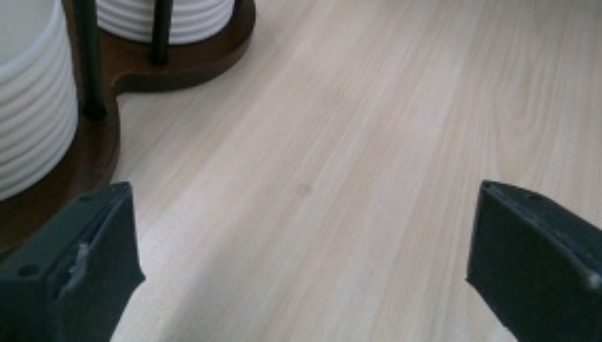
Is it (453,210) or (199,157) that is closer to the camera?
(199,157)

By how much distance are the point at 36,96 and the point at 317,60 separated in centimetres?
14.4

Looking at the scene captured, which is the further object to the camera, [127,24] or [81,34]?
[127,24]

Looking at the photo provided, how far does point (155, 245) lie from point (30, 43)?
0.238ft

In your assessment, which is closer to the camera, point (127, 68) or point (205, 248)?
point (205, 248)

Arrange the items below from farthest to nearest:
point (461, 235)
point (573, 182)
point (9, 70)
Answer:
point (573, 182) → point (461, 235) → point (9, 70)

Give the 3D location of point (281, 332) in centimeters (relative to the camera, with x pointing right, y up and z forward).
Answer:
(-0.6, -5.2, 14.6)

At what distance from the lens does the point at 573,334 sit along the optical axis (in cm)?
7.2

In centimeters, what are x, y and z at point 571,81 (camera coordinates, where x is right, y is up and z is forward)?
(16.3, 5.4, 29.4)

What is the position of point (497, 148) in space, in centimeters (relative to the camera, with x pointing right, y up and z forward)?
(9.6, 1.1, 23.5)

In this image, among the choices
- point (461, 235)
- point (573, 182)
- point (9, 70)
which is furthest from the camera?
point (573, 182)

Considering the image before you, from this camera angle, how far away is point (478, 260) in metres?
0.097

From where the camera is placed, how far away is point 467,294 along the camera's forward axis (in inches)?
6.98

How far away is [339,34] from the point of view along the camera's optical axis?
0.253 meters

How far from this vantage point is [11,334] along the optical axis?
60 millimetres

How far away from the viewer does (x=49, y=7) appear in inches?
4.59

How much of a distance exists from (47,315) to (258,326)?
92mm

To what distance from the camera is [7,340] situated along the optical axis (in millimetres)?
59

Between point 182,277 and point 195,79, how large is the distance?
0.289 feet

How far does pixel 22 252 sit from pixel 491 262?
0.276 ft

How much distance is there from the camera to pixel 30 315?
60mm

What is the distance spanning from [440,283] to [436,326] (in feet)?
0.057

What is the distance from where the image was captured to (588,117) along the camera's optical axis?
0.903ft
